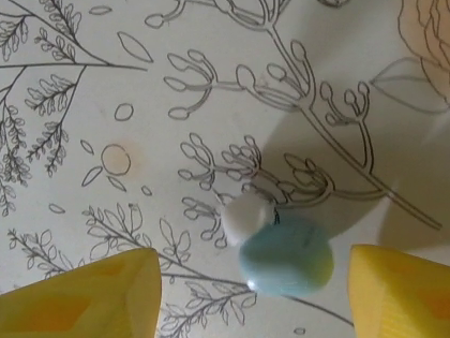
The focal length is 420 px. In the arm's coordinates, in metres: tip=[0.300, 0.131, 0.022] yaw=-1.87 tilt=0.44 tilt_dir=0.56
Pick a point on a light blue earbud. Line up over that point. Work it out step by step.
Light blue earbud: pixel (286, 256)
Spot straight below the gripper: (257, 263)
Gap right in the picture ≈ 0.007 m
Gap up in the picture ≈ 0.002 m
Picture right, in the arm's axes = (cos(yaw), sin(yaw)) = (cos(-1.87), sin(-1.87)) = (-0.295, -0.956)
Picture up, in the arm's axes = (-sin(yaw), cos(yaw)) = (0.956, -0.295)
Move = gap right × picture right + gap up × picture up = 0.007 × (-0.295, -0.956) + 0.002 × (0.956, -0.295) = (0.000, -0.007) m
Goal = tip + move = (0.300, 0.131) + (0.000, -0.007) = (0.300, 0.124) m
Distance to move = √(0.000² + (-0.007)²) = 0.007 m
Lined up before moving (within 0.02 m)? 0.007 < 0.02, so yes
